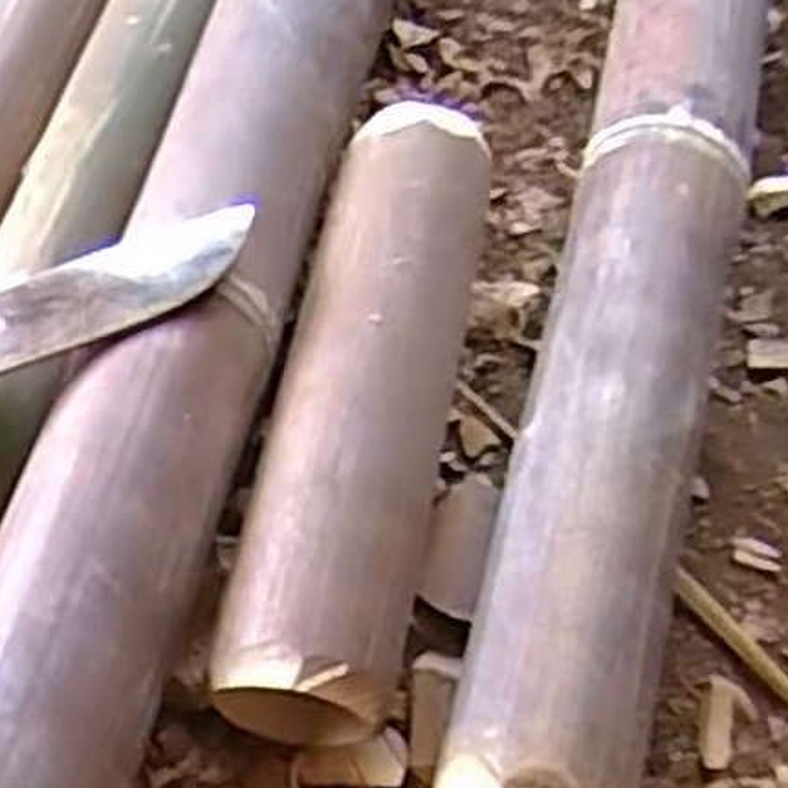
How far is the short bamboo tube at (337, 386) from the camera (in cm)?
49.7
